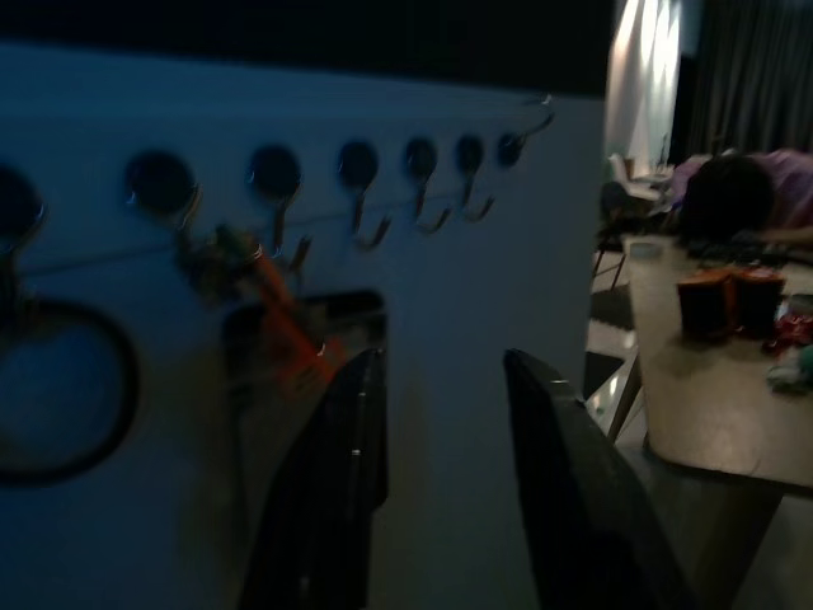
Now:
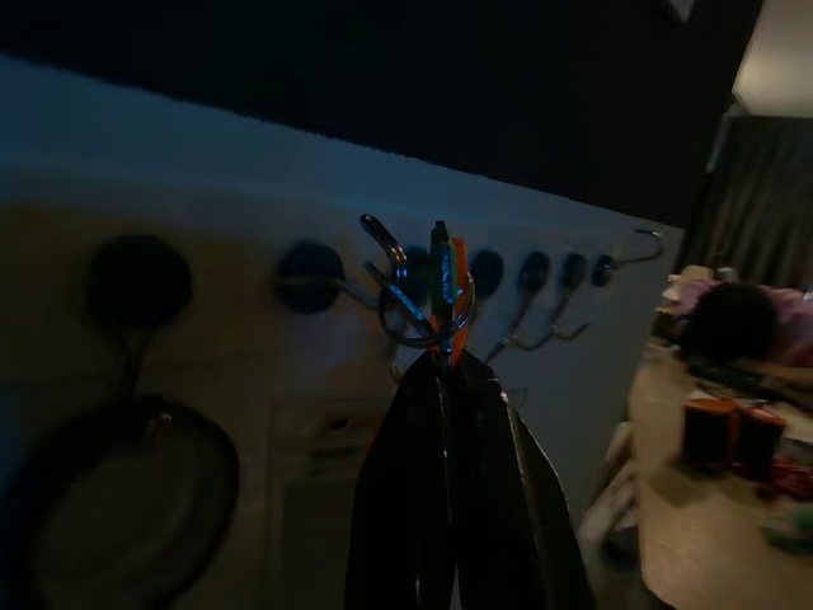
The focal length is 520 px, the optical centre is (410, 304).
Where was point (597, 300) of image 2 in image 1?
[512, 179]
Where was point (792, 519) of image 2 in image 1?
[796, 364]
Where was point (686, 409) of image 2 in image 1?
[679, 288]
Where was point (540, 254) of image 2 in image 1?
[423, 139]
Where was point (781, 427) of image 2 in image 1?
[780, 284]
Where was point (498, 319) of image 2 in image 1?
[394, 206]
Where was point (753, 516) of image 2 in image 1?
[759, 371]
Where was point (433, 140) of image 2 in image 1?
[251, 40]
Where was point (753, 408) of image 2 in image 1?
[747, 272]
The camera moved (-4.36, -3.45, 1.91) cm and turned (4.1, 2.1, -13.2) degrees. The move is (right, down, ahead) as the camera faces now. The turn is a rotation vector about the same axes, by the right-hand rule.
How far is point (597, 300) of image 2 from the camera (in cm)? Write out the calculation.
In image 1: (512, 179)
Lens distortion: small
With the camera's turn undone = (512, 179) rotated by (-4.1, -2.1, 13.2) degrees = (512, 242)
Shift in x = 512 - 597 = -85 px
Pixels from centre = 512 - 410 = 102 px
Depth = (focal length * move right - pixels from centre * move ahead) / shift = (520 * (-4.36) - 102 * 1.91) / (-85) = (-2267.2 - 194.82) / (-85) = -2462.02 / (-85) = 29.0 cm
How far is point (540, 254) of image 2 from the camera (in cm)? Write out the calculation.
In image 1: (423, 139)
Lens distortion: small
With the camera's turn undone = (423, 139) rotated by (-4.1, -2.1, 13.2) degrees = (436, 184)
Shift in x = 436 - 540 = -104 px
Pixels from centre = 436 - 410 = 26 px
Depth = (focal length * move right - pixels from centre * move ahead) / shift = (520 * (-4.36) - 26 * 1.91) / (-104) = (-2267.2 - 49.66) / (-104) = -2316.86 / (-104) = 22.3 cm
